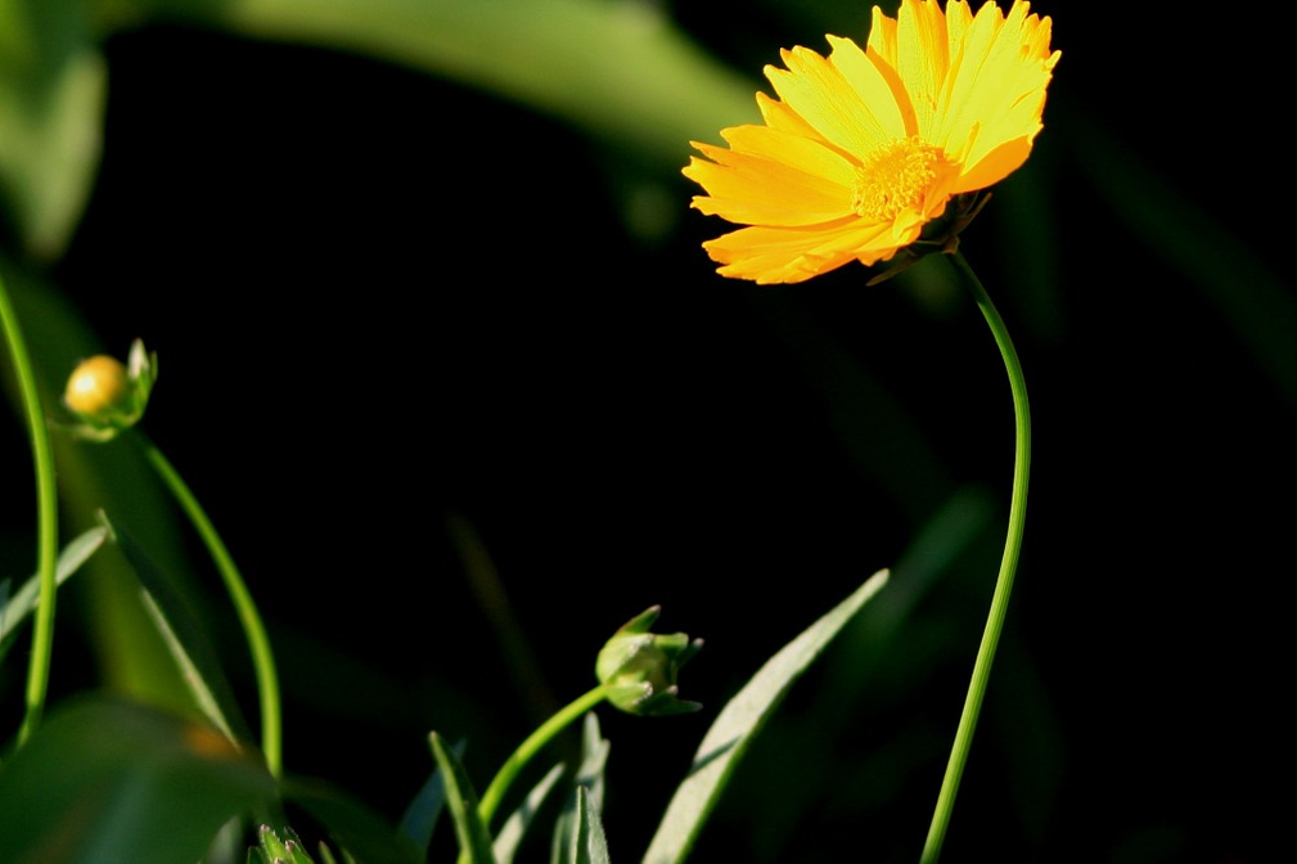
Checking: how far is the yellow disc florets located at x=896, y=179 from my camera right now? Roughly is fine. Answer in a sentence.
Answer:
The yellow disc florets located at x=896, y=179 is at a depth of 29 cm.
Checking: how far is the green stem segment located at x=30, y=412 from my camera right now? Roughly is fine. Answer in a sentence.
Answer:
The green stem segment located at x=30, y=412 is at a depth of 26 cm.
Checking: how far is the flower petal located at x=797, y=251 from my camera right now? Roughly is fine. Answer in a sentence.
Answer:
The flower petal located at x=797, y=251 is at a depth of 29 cm.
